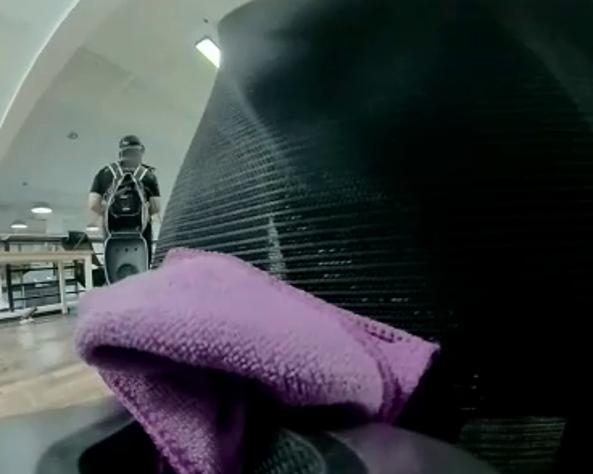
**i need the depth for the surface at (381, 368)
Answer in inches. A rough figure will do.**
Around 3 inches.

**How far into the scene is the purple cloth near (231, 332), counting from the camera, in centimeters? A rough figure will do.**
I'd say 6 centimeters.

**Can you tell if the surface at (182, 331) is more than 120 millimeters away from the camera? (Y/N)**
N.

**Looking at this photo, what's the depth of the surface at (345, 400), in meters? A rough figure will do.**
About 0.06 meters from the camera.

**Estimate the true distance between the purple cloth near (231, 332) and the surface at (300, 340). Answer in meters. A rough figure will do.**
The distance is about 0.02 meters.

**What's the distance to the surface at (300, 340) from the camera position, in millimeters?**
I'd estimate 63 millimeters.

